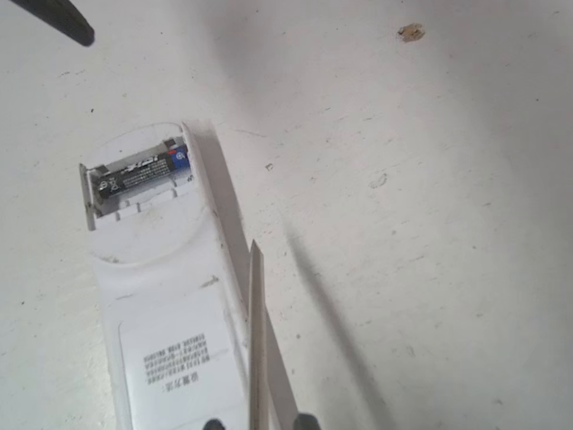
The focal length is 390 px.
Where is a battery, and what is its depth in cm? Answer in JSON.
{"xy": [145, 170], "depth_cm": 17.3}
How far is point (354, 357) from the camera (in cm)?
14.4
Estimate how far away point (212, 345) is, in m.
0.14
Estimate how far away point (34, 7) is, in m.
0.11
